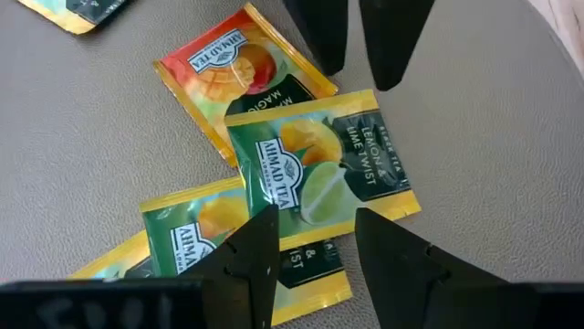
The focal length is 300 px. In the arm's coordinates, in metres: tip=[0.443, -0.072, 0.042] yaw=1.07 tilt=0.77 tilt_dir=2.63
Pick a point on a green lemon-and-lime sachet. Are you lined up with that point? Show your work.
Green lemon-and-lime sachet: at (315, 159)
Where the gripper would land if it went straight down: (319, 226)
Gap right in the picture ~ -0.001 m
Gap up in the picture ~ 0.028 m
Picture right, in the arm's axes = (cos(yaw), sin(yaw)) = (cos(1.07), sin(1.07)) = (0.480, 0.877)
Picture up, in the arm's axes = (-sin(yaw), cos(yaw)) = (-0.877, 0.480)
Move = gap right * picture right + gap up * picture up = -0.001 * (0.480, 0.877) + 0.028 * (-0.877, 0.480) = (-0.025, 0.013) m
New position = tip + move = (0.443, -0.072) + (-0.025, 0.013) = (0.418, -0.059) m
Distance to move = sqrt((-0.025)**2 + 0.013**2) = 0.028 m
Lined up (within 0.02 m)? 0.028 >= 0.02, so no
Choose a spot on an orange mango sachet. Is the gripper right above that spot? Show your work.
Orange mango sachet: at (242, 77)
Where the gripper would land if it went straight down: (319, 226)
Gap right in the picture ~ -0.035 m
Gap up in the picture ~ 0.073 m
Picture right, in the arm's axes = (cos(yaw), sin(yaw)) = (cos(1.07), sin(1.07)) = (0.480, 0.877)
Picture up, in the arm's axes = (-sin(yaw), cos(yaw)) = (-0.877, 0.480)
Move = gap right * picture right + gap up * picture up = -0.035 * (0.480, 0.877) + 0.073 * (-0.877, 0.480) = (-0.081, 0.004) m
New position = tip + move = (0.443, -0.072) + (-0.081, 0.004) = (0.362, -0.068) m
Distance to move = sqrt((-0.081)**2 + 0.004**2) = 0.081 m
Lined up (within 0.02 m)? 0.081 >= 0.02, so no
